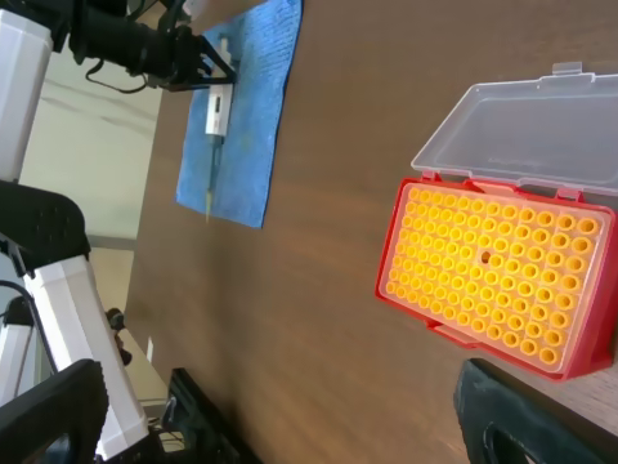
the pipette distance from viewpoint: 61.6 centimetres
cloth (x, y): (255, 116)
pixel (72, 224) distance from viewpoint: 40.9 centimetres
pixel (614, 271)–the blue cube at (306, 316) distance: Not visible
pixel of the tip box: (500, 279)
